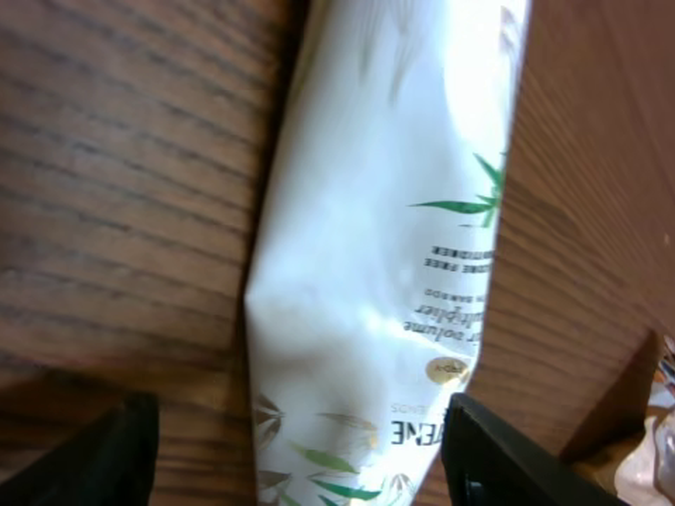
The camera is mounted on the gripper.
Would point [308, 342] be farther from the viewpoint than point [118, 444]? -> Yes
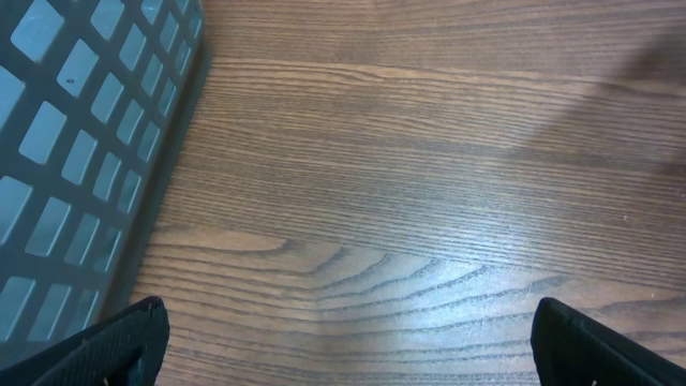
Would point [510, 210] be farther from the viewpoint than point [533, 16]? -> No
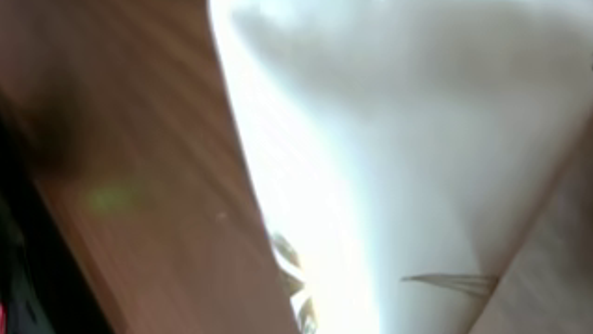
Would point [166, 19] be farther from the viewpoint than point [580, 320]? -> Yes
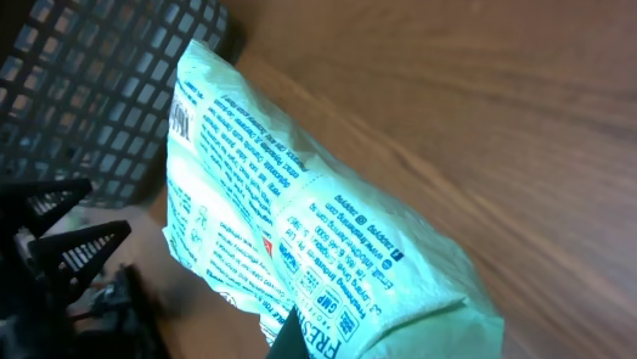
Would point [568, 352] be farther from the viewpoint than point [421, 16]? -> No
